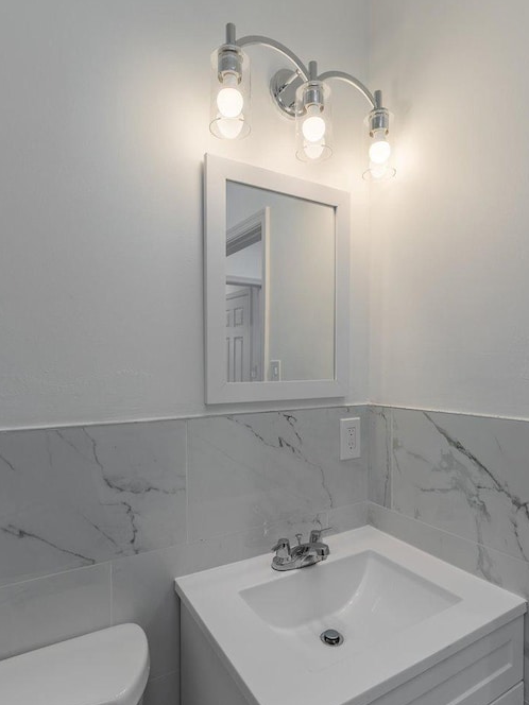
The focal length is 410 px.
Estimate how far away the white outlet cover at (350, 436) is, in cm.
129.2
